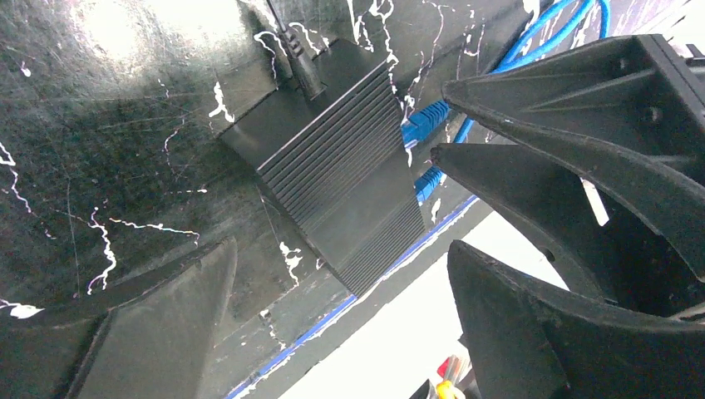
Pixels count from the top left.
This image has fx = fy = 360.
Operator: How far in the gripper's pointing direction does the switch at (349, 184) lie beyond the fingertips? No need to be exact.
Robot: 1 inch
